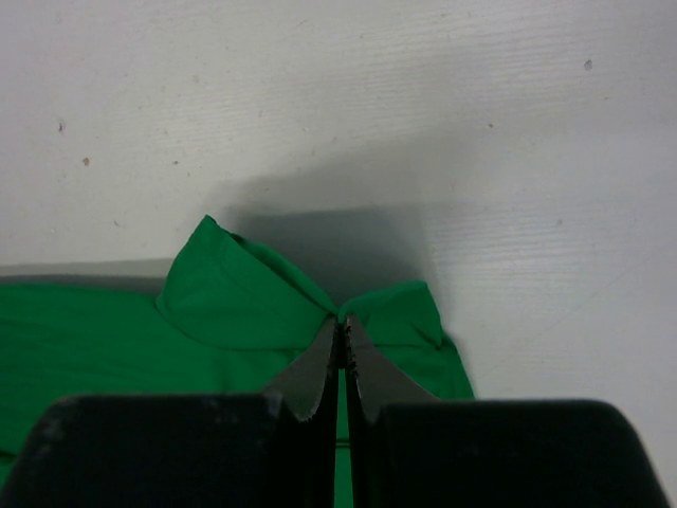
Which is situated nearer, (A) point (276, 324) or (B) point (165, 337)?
(A) point (276, 324)

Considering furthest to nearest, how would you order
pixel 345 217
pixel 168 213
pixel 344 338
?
1. pixel 168 213
2. pixel 345 217
3. pixel 344 338

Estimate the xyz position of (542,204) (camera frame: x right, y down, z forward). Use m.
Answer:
(0.115, -0.033, 0.243)

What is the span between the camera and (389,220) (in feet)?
0.867

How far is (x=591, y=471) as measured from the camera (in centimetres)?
3.0

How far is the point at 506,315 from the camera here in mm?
273

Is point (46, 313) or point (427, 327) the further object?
point (46, 313)

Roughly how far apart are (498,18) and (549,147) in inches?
2.89

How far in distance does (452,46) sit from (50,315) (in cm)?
36.8

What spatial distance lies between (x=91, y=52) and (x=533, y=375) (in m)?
0.360

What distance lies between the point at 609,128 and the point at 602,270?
0.083 m

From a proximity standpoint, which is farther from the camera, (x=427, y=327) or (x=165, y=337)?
(x=165, y=337)

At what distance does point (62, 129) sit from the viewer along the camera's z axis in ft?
0.933

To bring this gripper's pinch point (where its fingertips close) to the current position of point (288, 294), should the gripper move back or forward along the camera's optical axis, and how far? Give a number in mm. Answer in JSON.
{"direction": "forward", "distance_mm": 126}

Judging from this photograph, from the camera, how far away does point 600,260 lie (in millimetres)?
248

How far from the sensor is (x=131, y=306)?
1.090 feet

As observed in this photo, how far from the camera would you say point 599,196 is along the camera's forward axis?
0.772ft

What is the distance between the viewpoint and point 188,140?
0.270 meters

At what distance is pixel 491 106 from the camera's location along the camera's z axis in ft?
0.752

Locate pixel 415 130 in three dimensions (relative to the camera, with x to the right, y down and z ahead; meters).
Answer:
(0.040, -0.075, 0.241)

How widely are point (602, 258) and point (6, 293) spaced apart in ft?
1.453

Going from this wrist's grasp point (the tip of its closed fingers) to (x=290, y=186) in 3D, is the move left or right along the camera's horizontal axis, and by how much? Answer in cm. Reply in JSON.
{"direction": "left", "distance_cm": 3.5}

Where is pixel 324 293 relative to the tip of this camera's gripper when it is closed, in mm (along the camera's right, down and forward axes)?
(-13, 3, 117)

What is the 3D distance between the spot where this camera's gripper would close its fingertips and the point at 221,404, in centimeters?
11.6

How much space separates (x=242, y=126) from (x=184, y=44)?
0.057 meters

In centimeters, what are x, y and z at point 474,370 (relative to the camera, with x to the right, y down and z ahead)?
(9.0, 7.8, 29.3)

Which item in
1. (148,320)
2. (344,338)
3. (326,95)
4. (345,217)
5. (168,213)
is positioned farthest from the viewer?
(148,320)
